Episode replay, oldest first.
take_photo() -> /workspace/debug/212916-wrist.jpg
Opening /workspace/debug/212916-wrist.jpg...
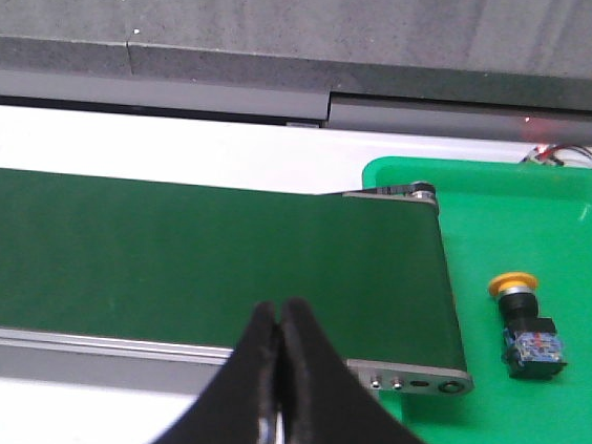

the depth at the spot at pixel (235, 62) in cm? Close to 54.2 cm.
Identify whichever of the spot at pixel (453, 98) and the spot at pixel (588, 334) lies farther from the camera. It would be the spot at pixel (453, 98).
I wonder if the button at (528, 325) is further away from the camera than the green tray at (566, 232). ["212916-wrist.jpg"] no
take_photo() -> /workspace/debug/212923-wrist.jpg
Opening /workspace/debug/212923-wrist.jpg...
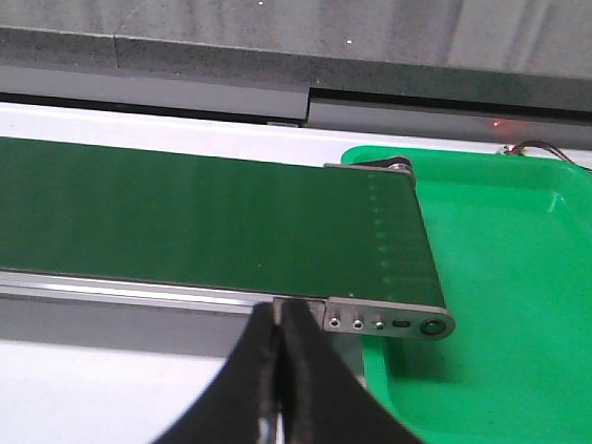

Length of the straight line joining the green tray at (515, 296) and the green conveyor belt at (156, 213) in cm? My estimate is 29.8 cm.
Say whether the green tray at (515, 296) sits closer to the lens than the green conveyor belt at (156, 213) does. no
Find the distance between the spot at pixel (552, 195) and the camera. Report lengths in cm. Estimated at 55.6 cm.
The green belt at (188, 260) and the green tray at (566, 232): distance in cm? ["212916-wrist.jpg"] It's about 37.0 cm.
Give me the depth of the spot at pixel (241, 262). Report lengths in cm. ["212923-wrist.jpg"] 34.6 cm, roughly.
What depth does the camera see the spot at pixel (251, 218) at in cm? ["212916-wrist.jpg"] Its depth is about 40.8 cm.
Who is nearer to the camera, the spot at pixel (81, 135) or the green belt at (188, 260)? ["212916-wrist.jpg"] That's the green belt at (188, 260).
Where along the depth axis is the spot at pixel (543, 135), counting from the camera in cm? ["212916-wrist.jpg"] The camera is 60.8 cm from the spot at pixel (543, 135).
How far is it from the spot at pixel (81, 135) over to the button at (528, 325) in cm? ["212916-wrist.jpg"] I get 48.3 cm.
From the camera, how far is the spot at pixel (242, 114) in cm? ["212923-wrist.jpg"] 62.7 cm from the camera.
